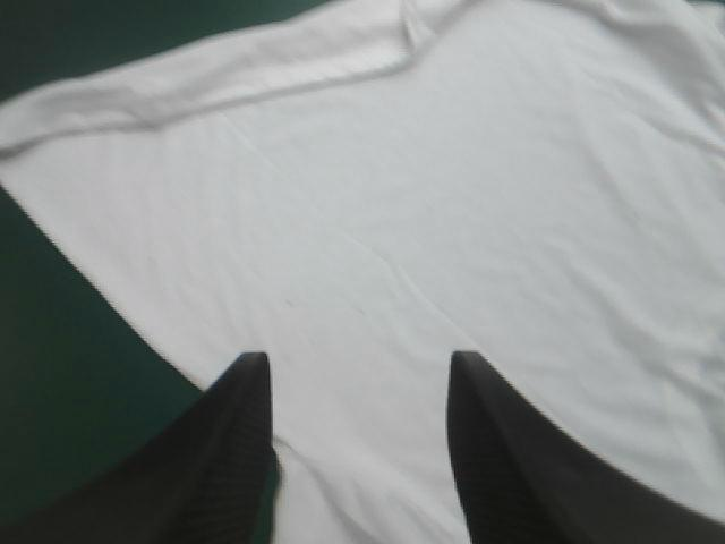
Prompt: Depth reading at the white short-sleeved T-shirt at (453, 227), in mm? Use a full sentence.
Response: The white short-sleeved T-shirt at (453, 227) appears at a camera distance of 429 mm.

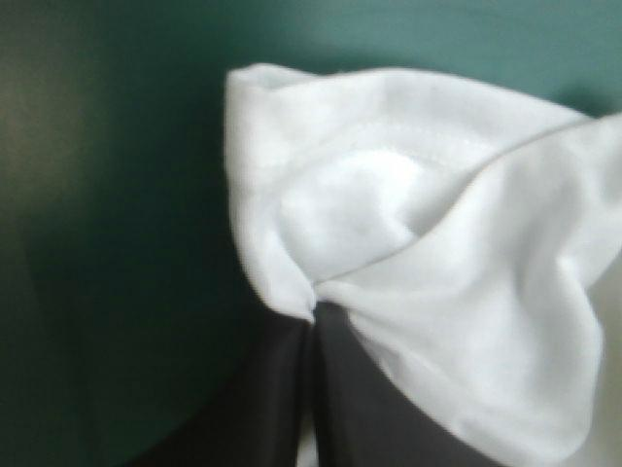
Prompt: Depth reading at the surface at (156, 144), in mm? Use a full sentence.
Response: The surface at (156, 144) appears at a camera distance of 97 mm.

